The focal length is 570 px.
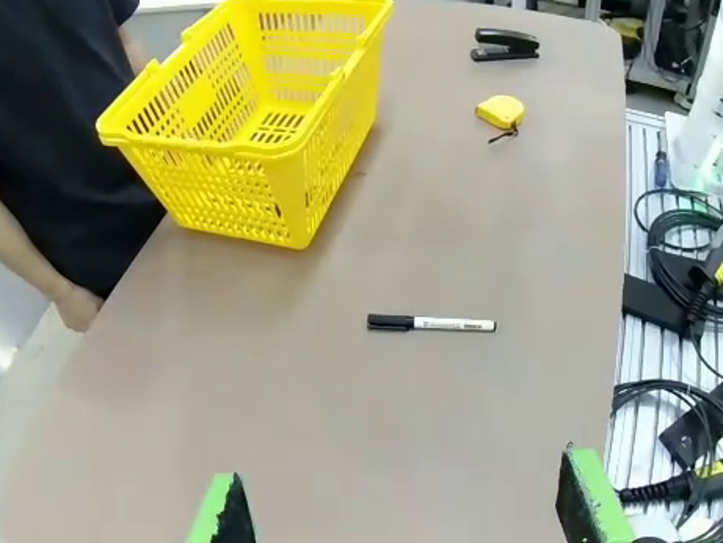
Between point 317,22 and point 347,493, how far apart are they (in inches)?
24.58

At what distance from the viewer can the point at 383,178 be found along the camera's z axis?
0.752 m

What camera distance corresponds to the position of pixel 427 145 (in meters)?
0.791

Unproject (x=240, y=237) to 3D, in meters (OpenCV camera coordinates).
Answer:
(-0.152, -0.043, 0.706)

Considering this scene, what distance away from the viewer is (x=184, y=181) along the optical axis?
24.07 inches

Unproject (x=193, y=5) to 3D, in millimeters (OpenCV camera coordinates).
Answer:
(-421, -674, 1285)

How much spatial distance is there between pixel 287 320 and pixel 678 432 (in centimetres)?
50.5

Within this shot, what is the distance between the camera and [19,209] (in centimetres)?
75.0

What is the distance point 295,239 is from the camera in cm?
65.5

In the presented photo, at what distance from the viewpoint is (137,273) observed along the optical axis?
0.687m

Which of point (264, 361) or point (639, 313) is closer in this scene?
point (264, 361)

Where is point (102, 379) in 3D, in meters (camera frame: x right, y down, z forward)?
(-0.295, 0.120, 0.593)

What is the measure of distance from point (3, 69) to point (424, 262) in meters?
0.600

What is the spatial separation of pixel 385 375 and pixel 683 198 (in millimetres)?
674

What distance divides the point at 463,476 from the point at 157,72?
0.577 m

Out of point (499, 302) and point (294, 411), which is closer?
point (294, 411)

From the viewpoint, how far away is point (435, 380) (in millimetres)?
559

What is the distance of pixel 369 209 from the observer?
718mm

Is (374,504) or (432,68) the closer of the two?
(374,504)

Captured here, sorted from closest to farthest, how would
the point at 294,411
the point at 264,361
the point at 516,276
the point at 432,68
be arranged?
1. the point at 294,411
2. the point at 264,361
3. the point at 516,276
4. the point at 432,68

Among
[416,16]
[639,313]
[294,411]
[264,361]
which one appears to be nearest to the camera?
[294,411]

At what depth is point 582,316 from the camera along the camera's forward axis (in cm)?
59.0

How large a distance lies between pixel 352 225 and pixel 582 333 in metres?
0.305
